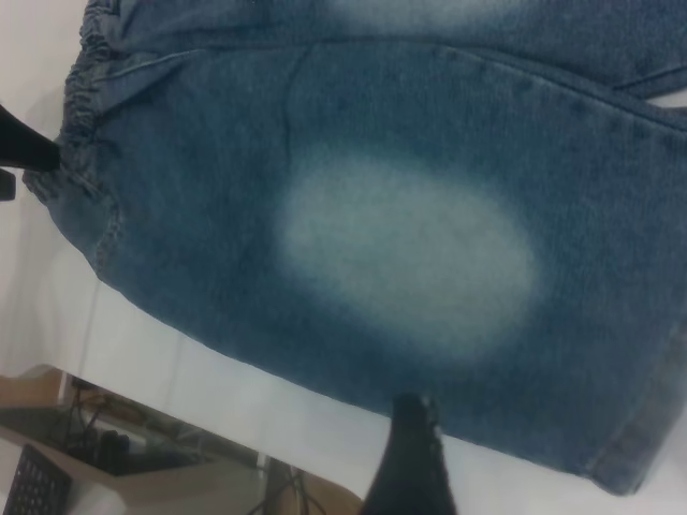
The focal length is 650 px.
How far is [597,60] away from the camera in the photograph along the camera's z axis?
0.333 m

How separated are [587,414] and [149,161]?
0.338 meters

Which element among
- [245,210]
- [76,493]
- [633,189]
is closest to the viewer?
[633,189]

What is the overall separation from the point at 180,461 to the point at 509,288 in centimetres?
115.9

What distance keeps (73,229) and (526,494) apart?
371 mm

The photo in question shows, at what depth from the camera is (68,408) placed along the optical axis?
1556 mm

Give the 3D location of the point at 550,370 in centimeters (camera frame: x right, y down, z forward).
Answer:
(10.3, 5.2, 32.0)

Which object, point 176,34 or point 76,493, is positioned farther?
point 76,493

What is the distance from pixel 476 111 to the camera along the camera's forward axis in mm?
360

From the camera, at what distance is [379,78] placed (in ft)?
1.309

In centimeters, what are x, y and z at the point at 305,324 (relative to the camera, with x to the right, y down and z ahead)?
(-2.0, 3.7, 39.8)

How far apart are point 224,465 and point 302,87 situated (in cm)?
107.4

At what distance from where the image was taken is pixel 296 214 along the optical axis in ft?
1.359

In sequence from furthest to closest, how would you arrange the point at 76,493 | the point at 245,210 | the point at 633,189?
1. the point at 76,493
2. the point at 245,210
3. the point at 633,189

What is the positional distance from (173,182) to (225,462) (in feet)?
3.308

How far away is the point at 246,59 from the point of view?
0.456 meters

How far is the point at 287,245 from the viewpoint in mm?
413

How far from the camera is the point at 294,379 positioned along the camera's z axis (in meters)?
0.396

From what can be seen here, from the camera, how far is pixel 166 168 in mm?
467

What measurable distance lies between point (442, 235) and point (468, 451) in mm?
116

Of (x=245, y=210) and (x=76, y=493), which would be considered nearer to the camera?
(x=245, y=210)

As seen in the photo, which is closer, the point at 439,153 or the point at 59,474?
the point at 439,153

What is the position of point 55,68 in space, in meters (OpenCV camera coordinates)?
(-0.252, -0.175, 0.590)
